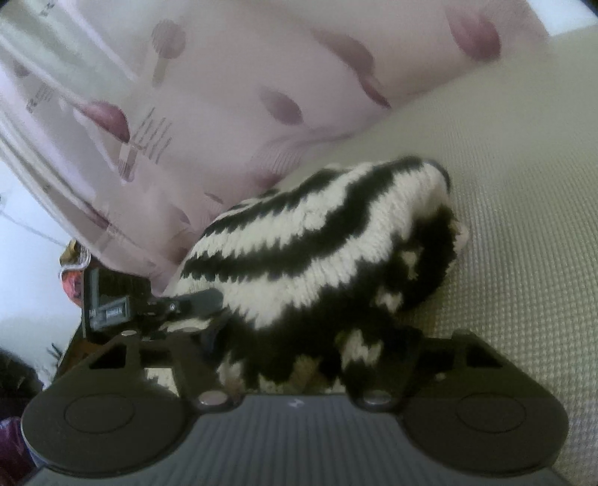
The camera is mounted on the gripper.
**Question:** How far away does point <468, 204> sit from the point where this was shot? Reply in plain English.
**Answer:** The distance from the camera to point <468, 204> is 148 mm.

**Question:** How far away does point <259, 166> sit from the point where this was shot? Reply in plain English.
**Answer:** The distance from the camera to point <259, 166> is 518 mm.

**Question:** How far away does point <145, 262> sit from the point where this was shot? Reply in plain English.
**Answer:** The distance from the camera to point <145, 262> is 1185 mm.

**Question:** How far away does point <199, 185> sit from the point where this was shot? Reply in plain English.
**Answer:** The distance from the camera to point <199, 185> is 583 mm.

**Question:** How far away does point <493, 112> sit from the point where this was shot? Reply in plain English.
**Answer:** The distance from the camera to point <493, 112> is 173 mm.

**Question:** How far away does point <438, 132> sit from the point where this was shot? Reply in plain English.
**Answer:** The distance from the camera to point <438, 132> is 219 mm.

